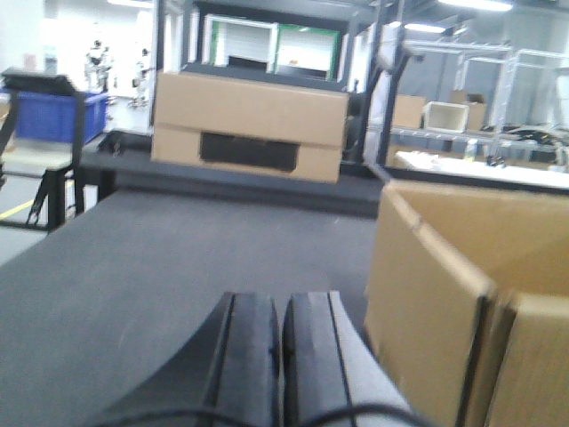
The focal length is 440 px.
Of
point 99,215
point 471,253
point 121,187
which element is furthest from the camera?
point 121,187

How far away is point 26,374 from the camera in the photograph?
1.347ft

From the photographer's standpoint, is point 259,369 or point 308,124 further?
point 308,124

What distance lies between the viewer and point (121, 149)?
1.311 metres

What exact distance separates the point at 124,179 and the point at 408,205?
0.695 meters

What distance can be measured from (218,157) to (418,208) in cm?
58.0

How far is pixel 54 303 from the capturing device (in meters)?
0.530

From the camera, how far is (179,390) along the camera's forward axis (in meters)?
0.066

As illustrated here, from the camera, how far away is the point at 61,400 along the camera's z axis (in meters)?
0.384

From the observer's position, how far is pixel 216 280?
636 millimetres

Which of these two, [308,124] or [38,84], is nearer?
[308,124]

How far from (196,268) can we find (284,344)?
0.602 meters

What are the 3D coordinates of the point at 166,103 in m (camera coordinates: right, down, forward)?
(-0.238, -0.201, 0.977)

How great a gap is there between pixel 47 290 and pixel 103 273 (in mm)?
77

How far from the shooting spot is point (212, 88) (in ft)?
3.212

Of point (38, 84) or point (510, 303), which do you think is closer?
point (510, 303)

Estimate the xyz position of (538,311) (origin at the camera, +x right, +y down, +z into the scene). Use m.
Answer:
(0.146, 0.065, 0.244)

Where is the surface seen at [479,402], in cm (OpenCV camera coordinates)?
(12.6, 12.8, 27.1)

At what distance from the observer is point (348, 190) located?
1025 mm

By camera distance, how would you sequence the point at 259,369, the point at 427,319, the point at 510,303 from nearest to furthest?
the point at 259,369, the point at 510,303, the point at 427,319

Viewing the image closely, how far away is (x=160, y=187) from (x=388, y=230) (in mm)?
663

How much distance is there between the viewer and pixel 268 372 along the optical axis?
0.073 m

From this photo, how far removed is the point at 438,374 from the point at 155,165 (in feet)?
2.621
